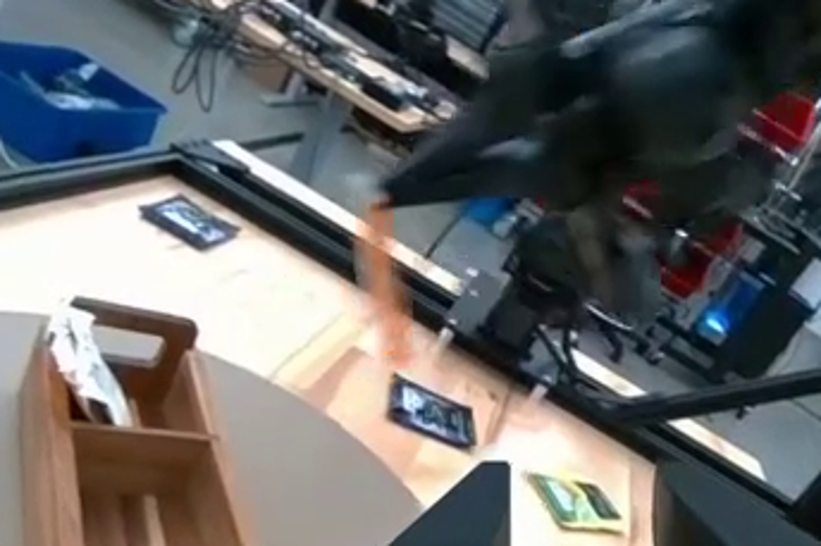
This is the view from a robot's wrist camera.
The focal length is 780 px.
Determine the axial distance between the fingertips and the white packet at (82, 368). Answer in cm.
Approximately 22.4 cm.
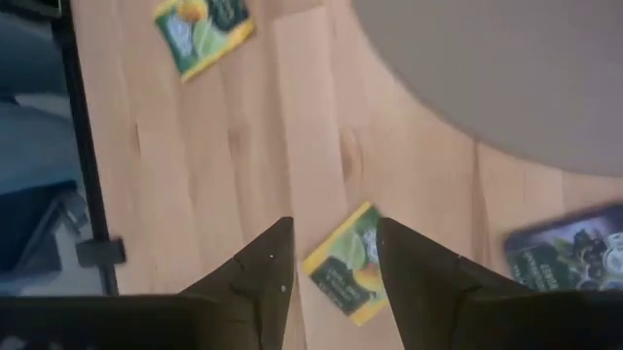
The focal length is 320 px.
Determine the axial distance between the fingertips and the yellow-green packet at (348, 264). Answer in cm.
Approximately 10.4 cm.
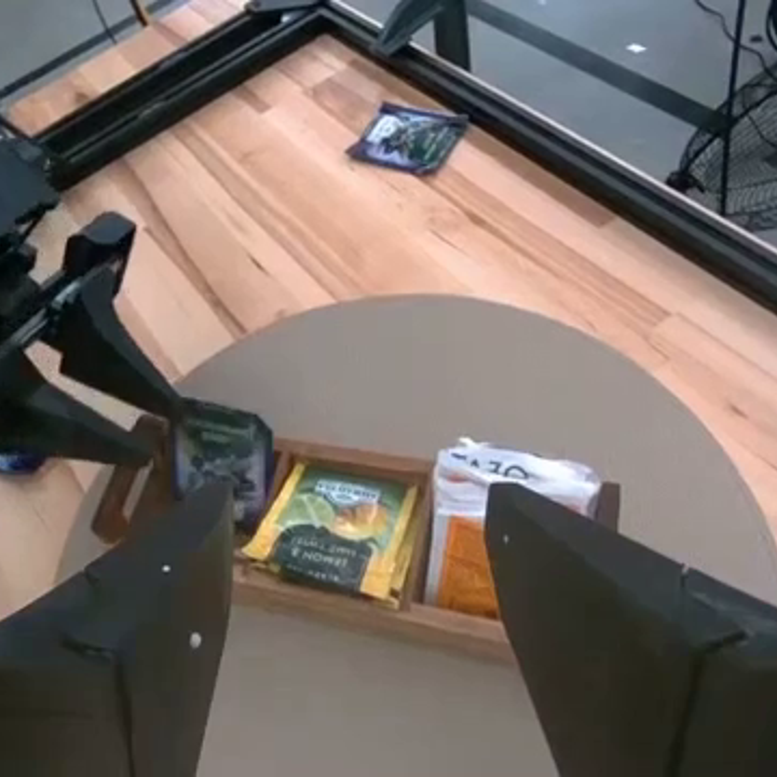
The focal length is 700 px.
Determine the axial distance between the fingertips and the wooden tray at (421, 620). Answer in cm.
Approximately 15.2 cm.
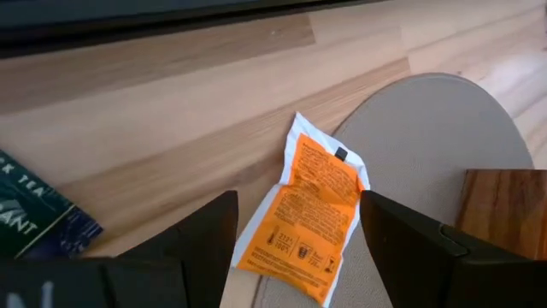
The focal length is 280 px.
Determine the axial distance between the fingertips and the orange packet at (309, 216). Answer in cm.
Approximately 1.5 cm.
